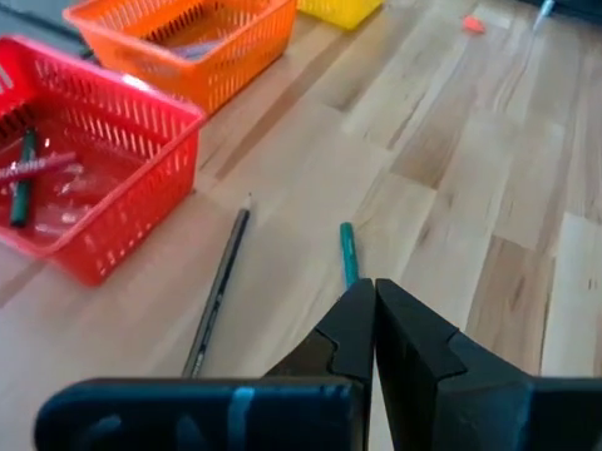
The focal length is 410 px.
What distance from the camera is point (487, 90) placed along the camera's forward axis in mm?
357

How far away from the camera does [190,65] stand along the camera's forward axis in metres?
0.266

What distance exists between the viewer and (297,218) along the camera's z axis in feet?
0.858

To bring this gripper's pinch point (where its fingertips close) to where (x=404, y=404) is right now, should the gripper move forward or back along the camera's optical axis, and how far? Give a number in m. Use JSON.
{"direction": "back", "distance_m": 0.035}

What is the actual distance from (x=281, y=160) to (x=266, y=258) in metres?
0.083

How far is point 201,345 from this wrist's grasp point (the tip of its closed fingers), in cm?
12.9

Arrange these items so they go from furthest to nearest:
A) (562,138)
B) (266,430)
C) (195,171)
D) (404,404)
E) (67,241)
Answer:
(562,138), (195,171), (67,241), (404,404), (266,430)

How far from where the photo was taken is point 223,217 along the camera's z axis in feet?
0.856

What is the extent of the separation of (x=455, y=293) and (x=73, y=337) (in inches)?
8.02

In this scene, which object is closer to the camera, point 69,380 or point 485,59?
point 69,380

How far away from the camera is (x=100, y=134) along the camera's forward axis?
0.949 ft

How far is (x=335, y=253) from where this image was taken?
24.6cm

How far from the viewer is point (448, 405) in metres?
0.053

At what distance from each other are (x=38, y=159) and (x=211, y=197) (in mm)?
114

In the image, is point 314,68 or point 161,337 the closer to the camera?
point 161,337

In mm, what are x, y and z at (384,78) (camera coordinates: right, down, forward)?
(76, -133, 361)

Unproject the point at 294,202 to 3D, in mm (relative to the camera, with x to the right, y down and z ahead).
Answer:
(-4, -15, 270)

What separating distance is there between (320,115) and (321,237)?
0.120 meters

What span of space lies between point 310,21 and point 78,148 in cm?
25.7

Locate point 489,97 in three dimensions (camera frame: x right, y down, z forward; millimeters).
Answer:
(171, -117, 352)

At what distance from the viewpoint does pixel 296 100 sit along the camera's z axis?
0.337m

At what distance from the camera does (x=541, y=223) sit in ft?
0.865

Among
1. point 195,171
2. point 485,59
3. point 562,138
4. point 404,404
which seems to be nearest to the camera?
point 404,404

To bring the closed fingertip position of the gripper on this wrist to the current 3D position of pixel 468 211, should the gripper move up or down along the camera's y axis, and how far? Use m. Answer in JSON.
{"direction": "up", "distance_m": 0.030}

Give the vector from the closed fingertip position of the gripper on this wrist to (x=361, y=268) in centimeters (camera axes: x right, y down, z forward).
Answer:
(1.5, 0.6, 13.1)

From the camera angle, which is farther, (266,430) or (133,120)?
(133,120)

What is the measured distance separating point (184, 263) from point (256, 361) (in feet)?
0.236
